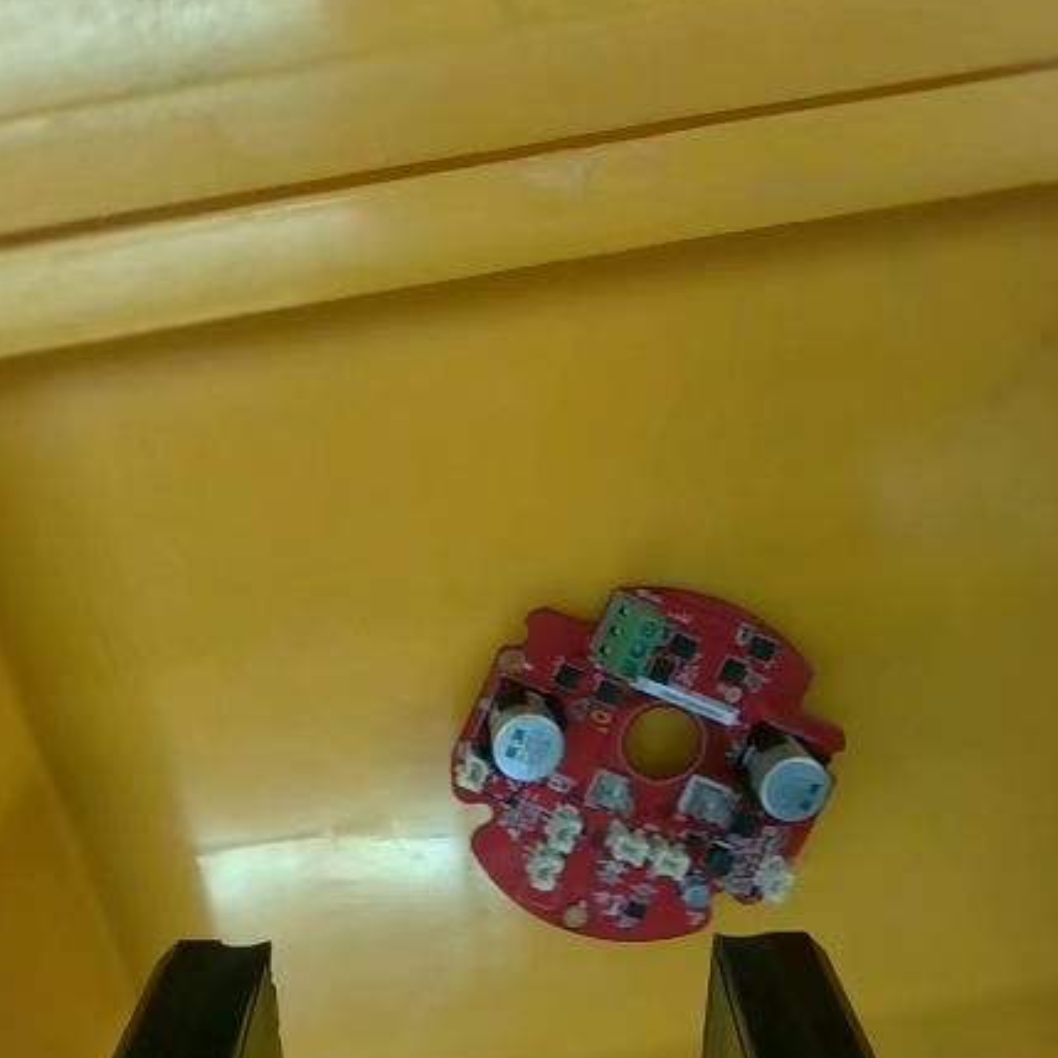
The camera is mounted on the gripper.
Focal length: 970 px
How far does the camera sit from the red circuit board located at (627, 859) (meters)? 0.227 m
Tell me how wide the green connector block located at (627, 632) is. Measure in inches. 0.5 in
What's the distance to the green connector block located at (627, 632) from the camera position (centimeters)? 22.0 cm
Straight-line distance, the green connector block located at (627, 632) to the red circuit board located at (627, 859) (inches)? 2.2 in
